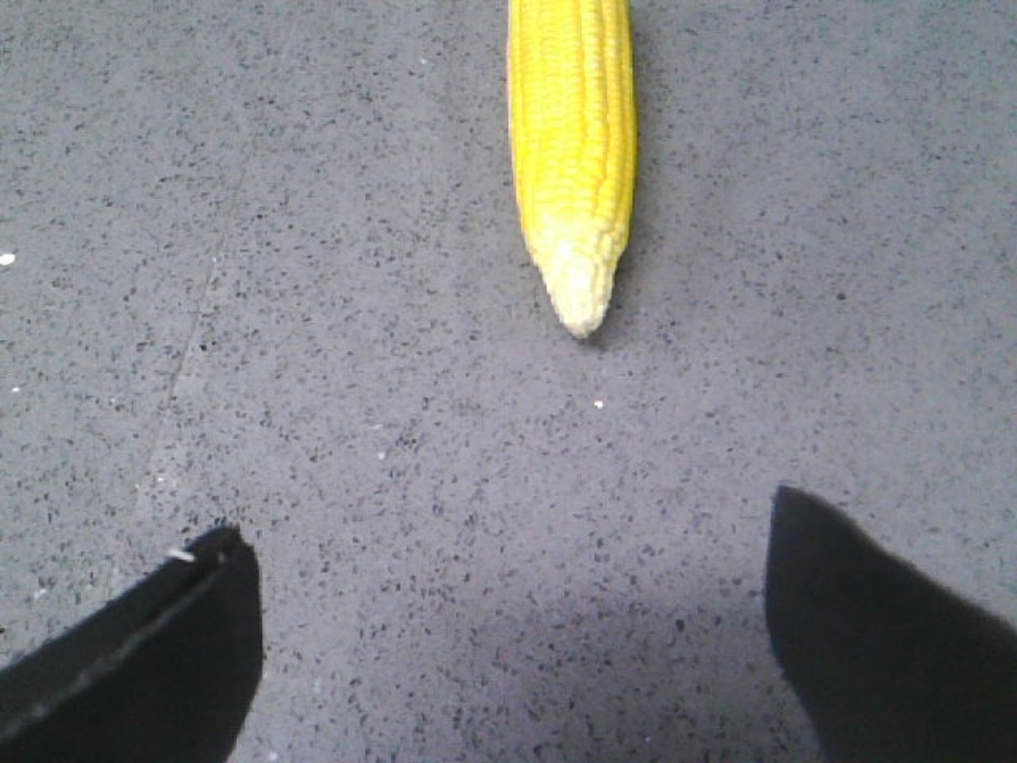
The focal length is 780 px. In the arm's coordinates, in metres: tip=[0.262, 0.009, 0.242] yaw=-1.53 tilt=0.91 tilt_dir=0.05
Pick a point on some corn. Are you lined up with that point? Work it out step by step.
Corn: at (569, 46)
Where the gripper would land if lowered vertically: (531, 708)
Offset right in the picture: about 0.021 m
Offset up in the picture: about 0.219 m
Picture right, in the arm's axes = (cos(yaw), sin(yaw)) = (cos(-1.53), sin(-1.53)) = (0.041, -0.999)
Picture up, in the arm's axes = (-sin(yaw), cos(yaw)) = (0.999, 0.041)
Move = offset right * picture right + offset up * picture up = 0.021 * (0.041, -0.999) + 0.219 * (0.999, 0.041) = (0.220, -0.012) m
Goal = tip + move = (0.262, 0.009) + (0.220, -0.012) = (0.482, -0.003) m
Distance to move = sqrt(0.220^2 + (-0.012)^2) = 0.220 m
Lined up (within 0.02 m)? 0.220 >= 0.02, so no
